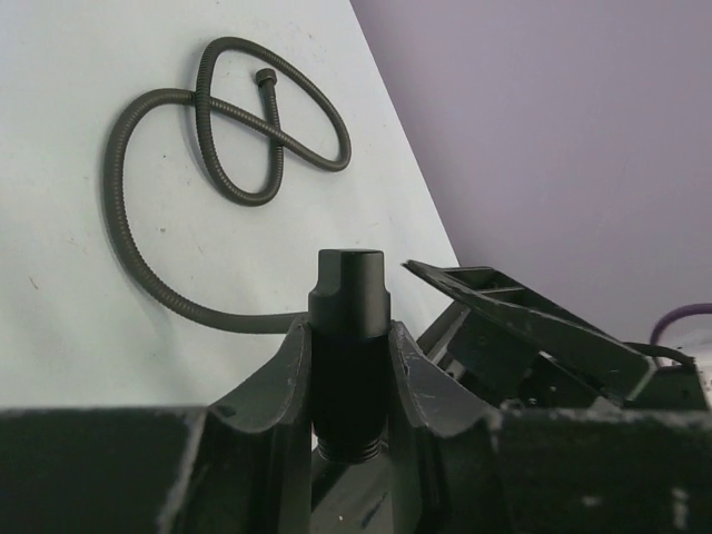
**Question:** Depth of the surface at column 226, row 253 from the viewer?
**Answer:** It's 41 centimeters away.

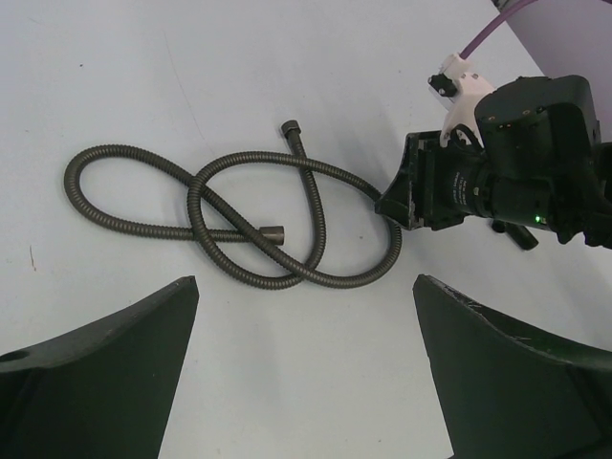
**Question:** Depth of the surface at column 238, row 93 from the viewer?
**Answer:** It's 48 centimeters away.

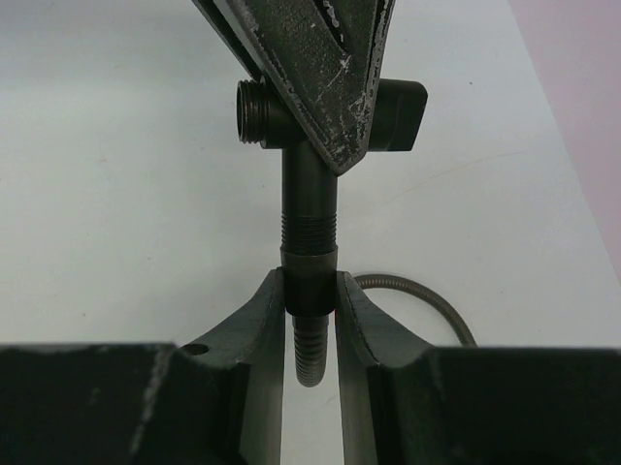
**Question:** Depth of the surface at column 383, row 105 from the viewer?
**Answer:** It's 13 centimeters away.

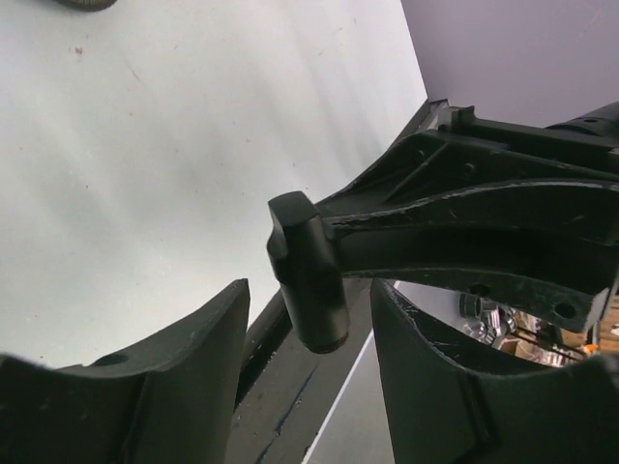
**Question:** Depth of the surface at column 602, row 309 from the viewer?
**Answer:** It's 15 centimeters away.

